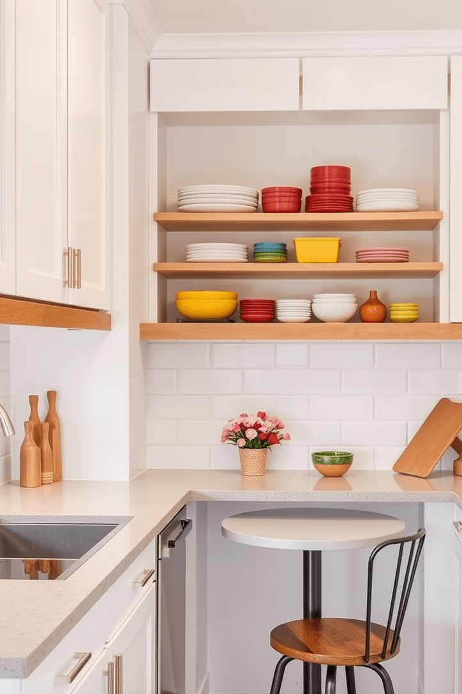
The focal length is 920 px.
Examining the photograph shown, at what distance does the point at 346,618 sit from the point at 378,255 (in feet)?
4.36

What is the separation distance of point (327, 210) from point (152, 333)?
2.69 ft

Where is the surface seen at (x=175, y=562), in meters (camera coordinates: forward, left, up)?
(2.88, 0.17, -0.68)

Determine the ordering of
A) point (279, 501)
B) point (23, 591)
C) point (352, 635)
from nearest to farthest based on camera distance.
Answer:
point (23, 591), point (352, 635), point (279, 501)

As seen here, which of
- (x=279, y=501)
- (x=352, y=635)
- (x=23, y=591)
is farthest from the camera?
(x=279, y=501)

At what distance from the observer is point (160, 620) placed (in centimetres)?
262

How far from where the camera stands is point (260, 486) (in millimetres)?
3274

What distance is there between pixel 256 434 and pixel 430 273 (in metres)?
0.91

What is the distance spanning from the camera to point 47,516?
2.54m

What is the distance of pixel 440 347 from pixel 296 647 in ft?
4.92

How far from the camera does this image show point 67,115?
261cm

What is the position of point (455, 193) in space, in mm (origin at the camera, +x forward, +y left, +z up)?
(3412, -831, 564)

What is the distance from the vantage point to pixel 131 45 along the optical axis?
10.6 feet

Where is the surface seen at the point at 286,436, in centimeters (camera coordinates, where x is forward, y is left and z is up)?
(345, -21, -34)

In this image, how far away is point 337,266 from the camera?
3.44m

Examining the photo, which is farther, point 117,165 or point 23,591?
point 117,165

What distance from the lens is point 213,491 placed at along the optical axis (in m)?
3.18

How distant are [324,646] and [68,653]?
1.22 m

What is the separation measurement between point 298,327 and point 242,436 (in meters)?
0.47

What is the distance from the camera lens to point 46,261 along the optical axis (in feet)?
7.91

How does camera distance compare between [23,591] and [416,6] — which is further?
[416,6]

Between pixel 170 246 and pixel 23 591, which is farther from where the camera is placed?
pixel 170 246

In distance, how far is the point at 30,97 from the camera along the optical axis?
2.26 meters
